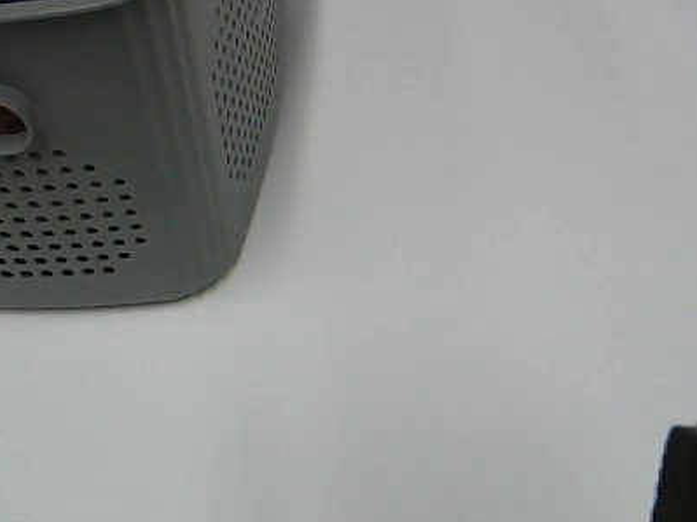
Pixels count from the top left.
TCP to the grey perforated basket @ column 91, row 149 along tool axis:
0.264 m
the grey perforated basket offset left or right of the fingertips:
Left: 0.092 m
